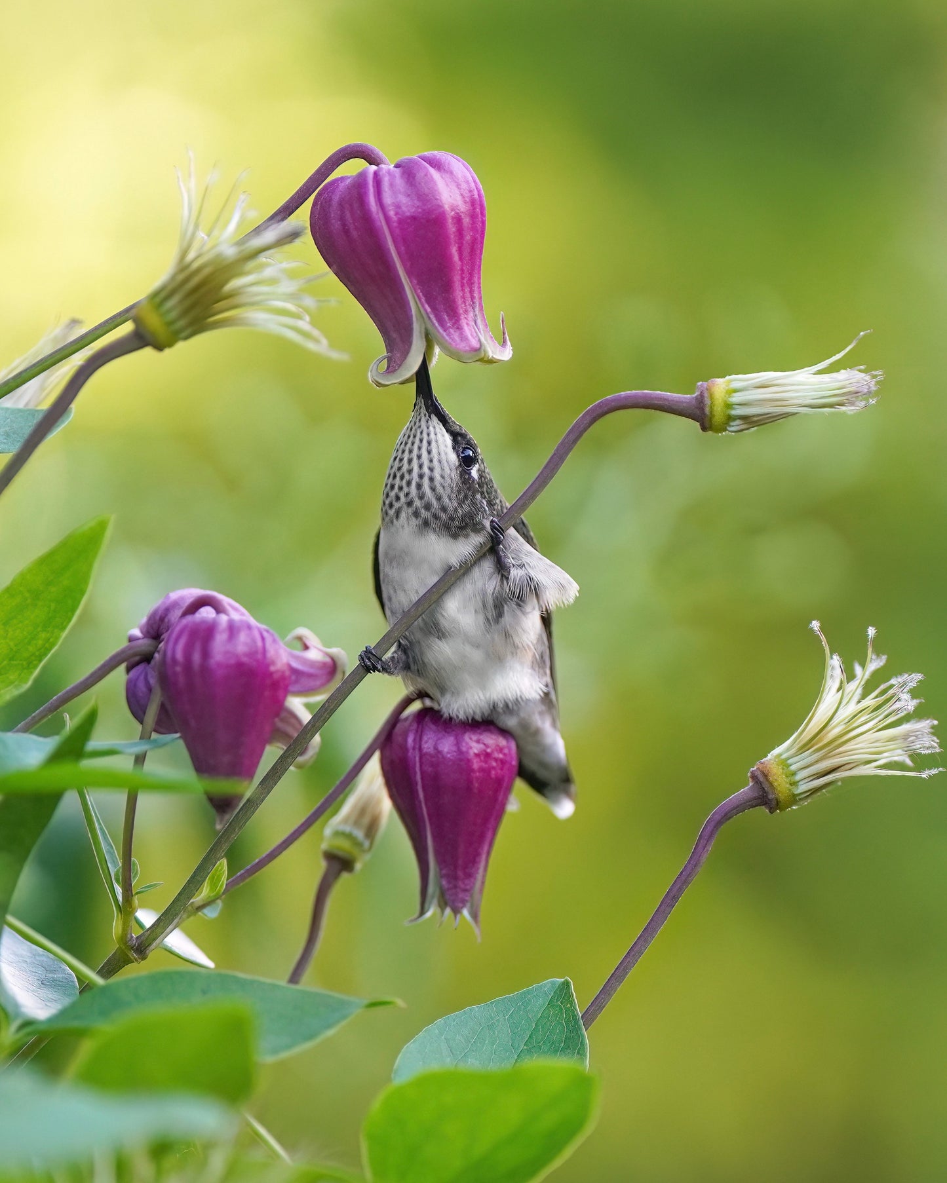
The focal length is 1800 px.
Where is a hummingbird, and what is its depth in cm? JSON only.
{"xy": [483, 604], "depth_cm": 25.6}
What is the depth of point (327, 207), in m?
0.185
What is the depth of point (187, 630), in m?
0.178
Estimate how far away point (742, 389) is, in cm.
17.8
